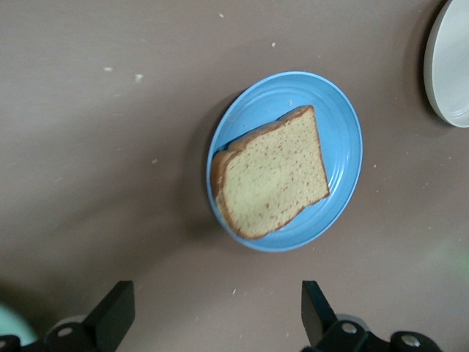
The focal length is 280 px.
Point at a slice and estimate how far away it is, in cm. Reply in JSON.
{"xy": [269, 175], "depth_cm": 29.1}
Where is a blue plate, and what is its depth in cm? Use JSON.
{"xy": [286, 91], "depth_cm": 30.6}
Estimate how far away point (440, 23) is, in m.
0.356
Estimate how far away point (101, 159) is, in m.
0.256
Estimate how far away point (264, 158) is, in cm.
28.6
